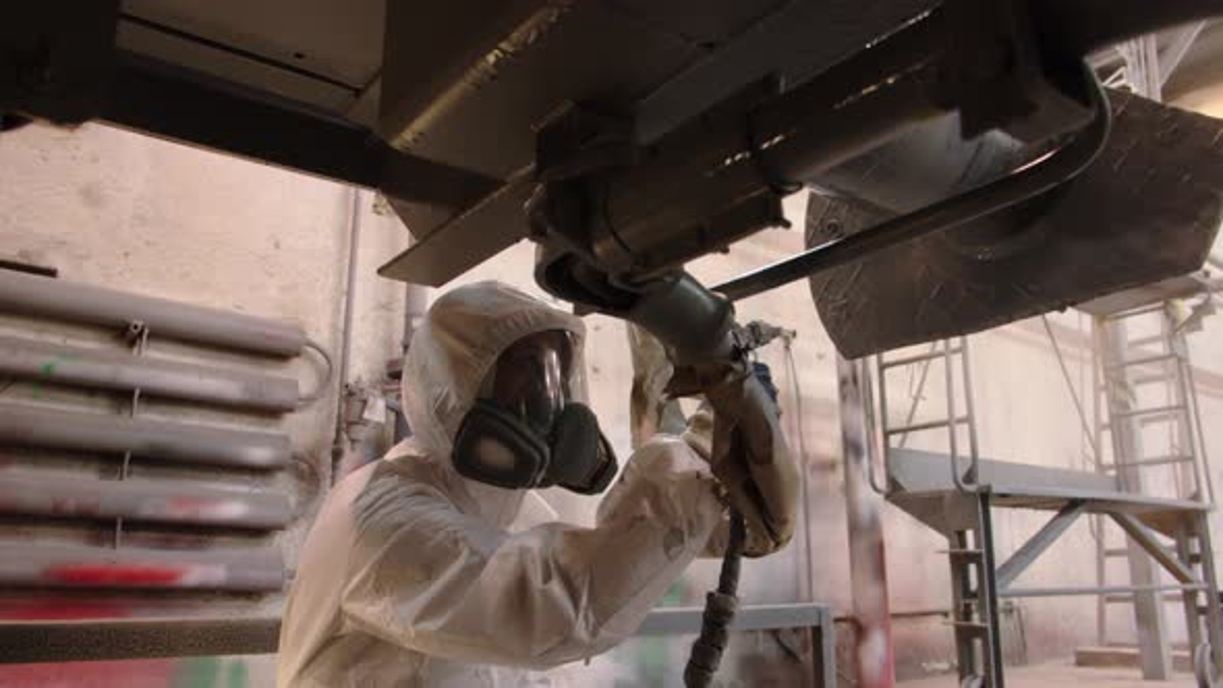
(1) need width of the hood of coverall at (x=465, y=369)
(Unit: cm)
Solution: Approximately 30.4 cm.
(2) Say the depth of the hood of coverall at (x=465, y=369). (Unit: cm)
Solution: Approximately 185.1 cm.
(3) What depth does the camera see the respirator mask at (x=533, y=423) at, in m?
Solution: Approximately 1.812 m.
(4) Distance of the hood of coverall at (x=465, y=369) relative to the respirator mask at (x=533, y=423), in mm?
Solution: Approximately 151 mm.
